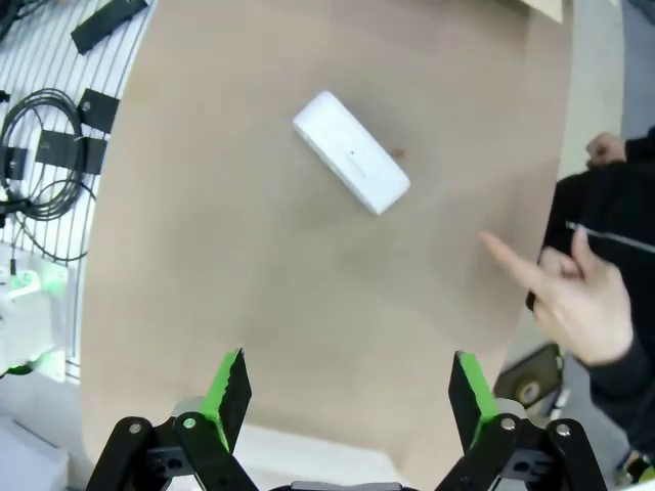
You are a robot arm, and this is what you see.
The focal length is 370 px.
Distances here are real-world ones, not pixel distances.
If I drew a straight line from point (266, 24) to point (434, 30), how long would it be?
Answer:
21.6 cm
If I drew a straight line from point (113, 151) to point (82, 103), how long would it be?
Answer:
22.0 cm
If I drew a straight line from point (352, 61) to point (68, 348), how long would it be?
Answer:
68.3 cm
